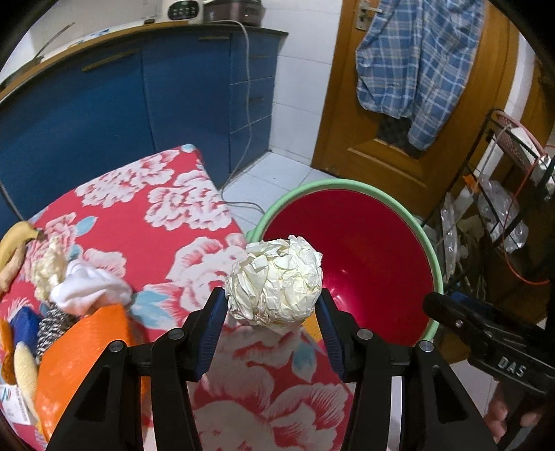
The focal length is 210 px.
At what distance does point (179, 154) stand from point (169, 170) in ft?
0.145

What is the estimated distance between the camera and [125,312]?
0.117 metres

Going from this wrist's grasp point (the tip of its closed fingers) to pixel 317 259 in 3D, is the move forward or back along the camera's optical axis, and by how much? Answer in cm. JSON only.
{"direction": "back", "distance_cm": 2.1}

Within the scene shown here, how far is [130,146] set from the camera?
485 millimetres

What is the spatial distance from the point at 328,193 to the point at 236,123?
798 millimetres

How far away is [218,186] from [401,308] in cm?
95.4

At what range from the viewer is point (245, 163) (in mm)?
1139

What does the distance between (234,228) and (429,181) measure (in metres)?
1.150

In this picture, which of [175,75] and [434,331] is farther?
[175,75]

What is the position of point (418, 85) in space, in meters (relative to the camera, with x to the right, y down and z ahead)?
(0.608, -0.635, 0.566)

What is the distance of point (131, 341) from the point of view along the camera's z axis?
10.4 centimetres

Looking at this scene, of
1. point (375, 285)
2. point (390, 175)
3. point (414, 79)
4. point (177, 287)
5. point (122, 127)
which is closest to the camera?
point (177, 287)

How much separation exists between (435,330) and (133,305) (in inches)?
11.67

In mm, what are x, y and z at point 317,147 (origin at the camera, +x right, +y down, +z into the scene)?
(254, -511, 1132)

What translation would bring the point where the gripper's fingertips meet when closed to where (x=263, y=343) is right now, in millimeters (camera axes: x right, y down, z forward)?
(-6, 43, 13)

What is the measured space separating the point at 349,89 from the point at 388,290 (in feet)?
3.097

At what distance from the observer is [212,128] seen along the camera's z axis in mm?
766

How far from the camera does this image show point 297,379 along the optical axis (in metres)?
0.127

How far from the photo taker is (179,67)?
0.462 metres

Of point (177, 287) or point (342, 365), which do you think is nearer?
point (342, 365)

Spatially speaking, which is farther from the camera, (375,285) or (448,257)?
(448,257)

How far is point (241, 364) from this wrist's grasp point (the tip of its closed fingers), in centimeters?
5.9

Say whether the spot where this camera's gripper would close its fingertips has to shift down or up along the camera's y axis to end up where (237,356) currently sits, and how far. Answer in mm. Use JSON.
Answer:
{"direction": "down", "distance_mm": 50}

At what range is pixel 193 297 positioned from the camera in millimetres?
160

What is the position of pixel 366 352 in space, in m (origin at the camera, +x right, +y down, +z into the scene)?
(0.034, 0.042, 0.064)

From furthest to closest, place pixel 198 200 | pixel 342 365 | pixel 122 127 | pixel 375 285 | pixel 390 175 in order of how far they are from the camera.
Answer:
pixel 390 175
pixel 122 127
pixel 375 285
pixel 198 200
pixel 342 365

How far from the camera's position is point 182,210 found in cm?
21.8
